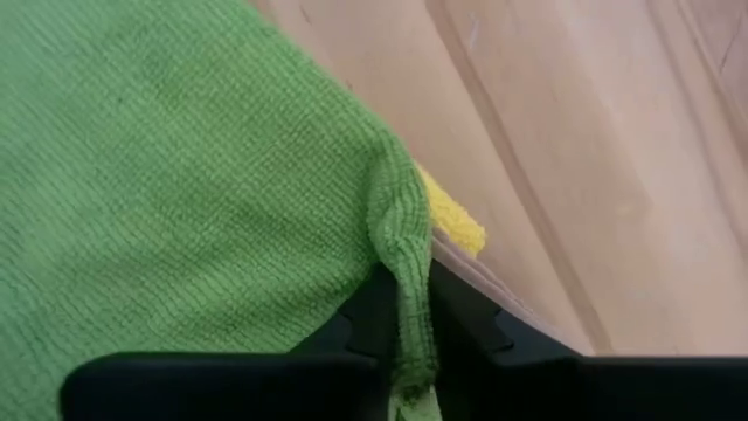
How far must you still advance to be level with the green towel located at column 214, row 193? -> 12 mm
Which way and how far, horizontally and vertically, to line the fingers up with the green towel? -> left by 59 mm / up by 22 mm
